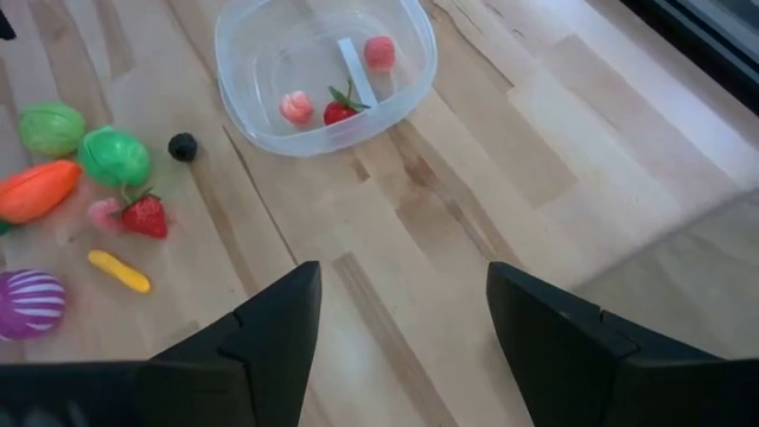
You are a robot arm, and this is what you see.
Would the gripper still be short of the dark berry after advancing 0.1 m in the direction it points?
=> yes
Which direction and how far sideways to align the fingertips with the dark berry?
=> Approximately 0.180 m to the left.
